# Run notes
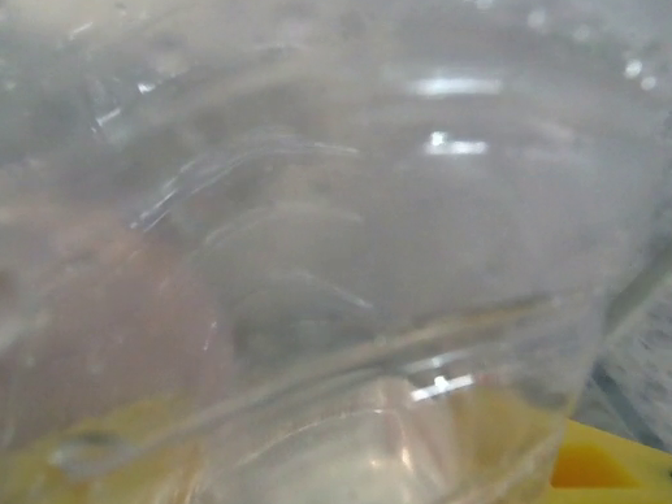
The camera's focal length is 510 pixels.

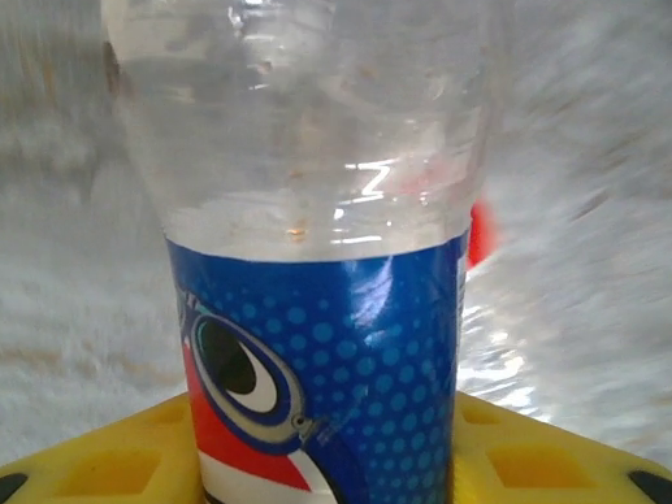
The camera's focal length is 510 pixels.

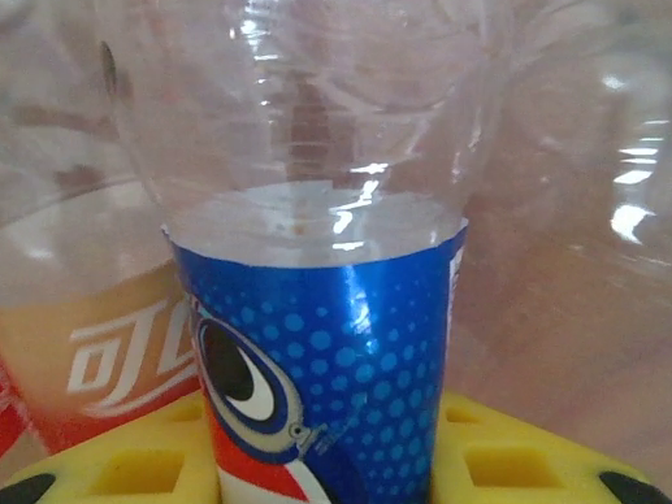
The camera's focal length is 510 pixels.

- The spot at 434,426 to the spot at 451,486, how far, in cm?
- About 0.8 cm.
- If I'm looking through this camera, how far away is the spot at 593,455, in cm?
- About 6.9 cm.
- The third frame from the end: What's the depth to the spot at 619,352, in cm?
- About 94.2 cm.
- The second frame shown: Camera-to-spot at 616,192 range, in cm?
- About 27.8 cm.
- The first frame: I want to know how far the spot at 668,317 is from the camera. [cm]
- About 86.8 cm.
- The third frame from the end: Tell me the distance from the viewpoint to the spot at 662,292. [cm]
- About 88.0 cm.
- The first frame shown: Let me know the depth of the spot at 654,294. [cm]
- About 89.1 cm.
